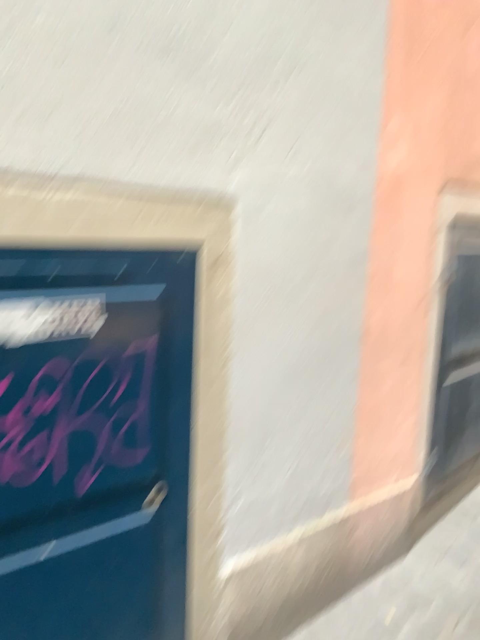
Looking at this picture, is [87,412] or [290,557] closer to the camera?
[87,412]

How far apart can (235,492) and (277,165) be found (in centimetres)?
95

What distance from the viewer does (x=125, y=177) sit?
120 cm

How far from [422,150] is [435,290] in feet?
1.83

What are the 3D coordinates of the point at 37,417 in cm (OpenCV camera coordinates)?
(-43, 21, 114)

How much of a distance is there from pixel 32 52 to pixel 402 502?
80.6 inches

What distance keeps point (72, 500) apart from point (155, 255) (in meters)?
0.60

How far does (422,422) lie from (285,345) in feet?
3.17

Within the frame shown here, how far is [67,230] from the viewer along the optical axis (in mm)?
1133

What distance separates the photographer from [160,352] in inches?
52.6

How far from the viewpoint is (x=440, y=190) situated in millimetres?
2094

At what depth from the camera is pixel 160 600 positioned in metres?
1.44

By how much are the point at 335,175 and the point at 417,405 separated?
1062 millimetres

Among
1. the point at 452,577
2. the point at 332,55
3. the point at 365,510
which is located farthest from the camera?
the point at 452,577

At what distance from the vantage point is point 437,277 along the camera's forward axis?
2.16m

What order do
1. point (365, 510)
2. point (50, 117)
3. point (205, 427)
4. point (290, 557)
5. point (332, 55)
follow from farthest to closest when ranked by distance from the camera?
point (365, 510), point (290, 557), point (332, 55), point (205, 427), point (50, 117)

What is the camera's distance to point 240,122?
1381 mm

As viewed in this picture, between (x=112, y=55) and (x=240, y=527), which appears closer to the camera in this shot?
(x=112, y=55)

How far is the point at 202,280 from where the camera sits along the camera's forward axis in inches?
54.5

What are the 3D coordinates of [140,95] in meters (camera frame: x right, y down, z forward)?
(-0.22, -0.50, 1.19)

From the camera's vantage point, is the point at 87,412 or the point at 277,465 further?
the point at 277,465

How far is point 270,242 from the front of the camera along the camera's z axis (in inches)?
59.6

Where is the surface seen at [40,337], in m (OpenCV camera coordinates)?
(-0.42, 0.04, 1.12)
